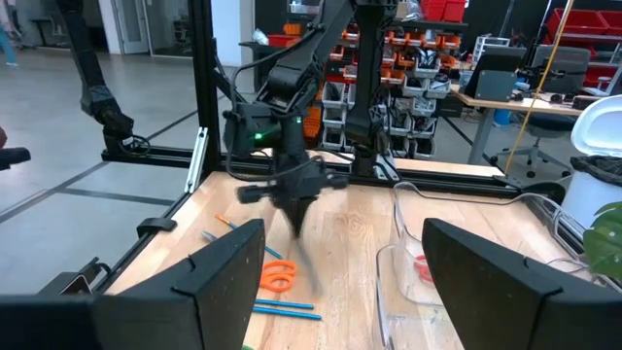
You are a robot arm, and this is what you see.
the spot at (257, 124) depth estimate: 0.43 metres.
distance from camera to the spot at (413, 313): 0.41 metres.
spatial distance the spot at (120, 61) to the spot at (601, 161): 6.51 metres.
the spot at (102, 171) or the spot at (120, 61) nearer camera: The spot at (102, 171).
